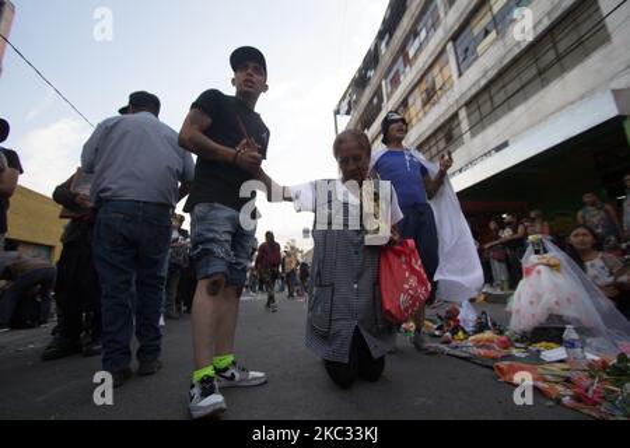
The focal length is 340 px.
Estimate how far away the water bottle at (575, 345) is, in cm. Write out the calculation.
Endpoints: (568, 324), (577, 361)
Actual size ≈ 26.0 cm
Size in the image = √((577 − 568)² + (361 − 324)²) = 38 px
Depth = focal length × actual size / size in the image = 340 × 26.0 / 38 = 232.6 cm
